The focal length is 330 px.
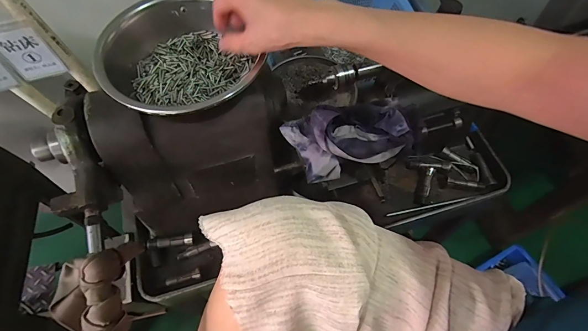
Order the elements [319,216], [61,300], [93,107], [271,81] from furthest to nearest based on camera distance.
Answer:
1. [271,81]
2. [93,107]
3. [61,300]
4. [319,216]

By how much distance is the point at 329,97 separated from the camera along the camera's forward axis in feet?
1.77

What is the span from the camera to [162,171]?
0.45m

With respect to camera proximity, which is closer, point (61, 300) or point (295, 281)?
point (295, 281)

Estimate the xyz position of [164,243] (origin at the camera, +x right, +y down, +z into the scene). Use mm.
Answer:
(-223, 135, 577)

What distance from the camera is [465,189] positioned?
2.129 ft

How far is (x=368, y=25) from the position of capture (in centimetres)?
29.1

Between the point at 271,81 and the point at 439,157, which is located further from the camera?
the point at 439,157

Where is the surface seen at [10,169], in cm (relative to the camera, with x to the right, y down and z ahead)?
(-59.8, 0.9, 70.4)

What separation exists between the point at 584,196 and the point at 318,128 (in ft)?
3.12

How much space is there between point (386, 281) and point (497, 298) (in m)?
0.14

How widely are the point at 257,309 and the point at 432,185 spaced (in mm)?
465

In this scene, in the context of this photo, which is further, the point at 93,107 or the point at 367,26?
the point at 93,107

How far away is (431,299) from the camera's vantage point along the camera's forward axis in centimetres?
32.9

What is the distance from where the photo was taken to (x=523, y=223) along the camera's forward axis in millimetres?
1095

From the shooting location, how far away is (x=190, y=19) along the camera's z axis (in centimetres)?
42.5

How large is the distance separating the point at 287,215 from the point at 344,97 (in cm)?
28.9

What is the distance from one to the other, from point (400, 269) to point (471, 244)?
42.15 inches

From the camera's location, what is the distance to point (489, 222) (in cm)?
116.5

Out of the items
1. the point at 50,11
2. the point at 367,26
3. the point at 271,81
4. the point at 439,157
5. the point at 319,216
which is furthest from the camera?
the point at 50,11

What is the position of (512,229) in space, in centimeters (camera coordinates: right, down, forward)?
(73.7, 21.5, 112.7)

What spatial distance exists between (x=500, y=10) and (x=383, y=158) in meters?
0.94

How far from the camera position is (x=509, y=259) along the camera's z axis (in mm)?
1161
